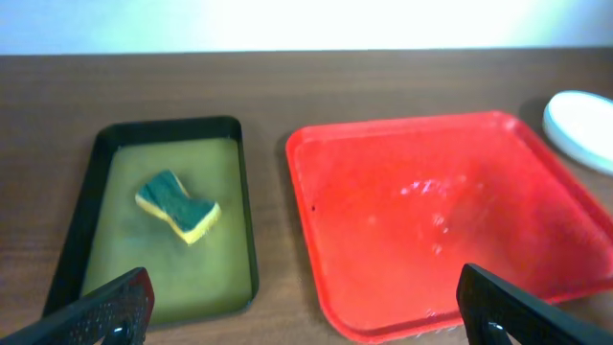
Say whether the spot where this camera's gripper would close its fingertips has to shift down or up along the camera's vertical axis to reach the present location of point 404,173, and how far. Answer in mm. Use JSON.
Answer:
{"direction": "up", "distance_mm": 33}

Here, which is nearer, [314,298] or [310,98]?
[314,298]

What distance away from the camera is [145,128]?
1.397 feet

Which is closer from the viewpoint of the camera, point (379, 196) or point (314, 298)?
point (314, 298)

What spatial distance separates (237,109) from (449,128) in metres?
0.359

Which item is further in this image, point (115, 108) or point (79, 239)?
point (115, 108)

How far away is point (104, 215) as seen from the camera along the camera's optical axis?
367mm

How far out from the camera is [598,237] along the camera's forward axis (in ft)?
1.355

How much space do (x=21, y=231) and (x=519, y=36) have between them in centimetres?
98.7

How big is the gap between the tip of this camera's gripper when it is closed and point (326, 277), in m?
0.265

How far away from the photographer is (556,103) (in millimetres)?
558

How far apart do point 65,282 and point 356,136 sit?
402 mm

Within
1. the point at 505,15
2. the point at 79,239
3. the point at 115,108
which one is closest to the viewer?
the point at 79,239

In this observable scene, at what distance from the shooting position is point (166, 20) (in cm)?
55.5

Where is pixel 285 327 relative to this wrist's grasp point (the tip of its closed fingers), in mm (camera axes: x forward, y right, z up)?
(218, -20, -121)

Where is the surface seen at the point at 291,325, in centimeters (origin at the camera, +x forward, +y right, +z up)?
(31.4, -1.6, -15.4)

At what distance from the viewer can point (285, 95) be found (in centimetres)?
54.7

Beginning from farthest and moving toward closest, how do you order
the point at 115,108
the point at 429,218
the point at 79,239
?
the point at 115,108
the point at 429,218
the point at 79,239

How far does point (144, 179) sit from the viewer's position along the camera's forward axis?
1.325 feet

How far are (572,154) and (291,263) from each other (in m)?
0.493

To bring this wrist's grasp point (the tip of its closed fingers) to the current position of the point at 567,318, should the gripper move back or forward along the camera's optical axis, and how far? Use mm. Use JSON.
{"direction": "back", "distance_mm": 33}

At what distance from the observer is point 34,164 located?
1.338 ft

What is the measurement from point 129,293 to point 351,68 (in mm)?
603

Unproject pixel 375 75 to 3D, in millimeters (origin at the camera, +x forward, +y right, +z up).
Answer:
(612, 136, 194)

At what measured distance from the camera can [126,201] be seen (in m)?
0.381

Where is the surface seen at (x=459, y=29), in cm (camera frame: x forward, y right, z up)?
(68.0, 33.5, 31.8)

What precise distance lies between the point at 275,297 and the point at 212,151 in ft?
0.732
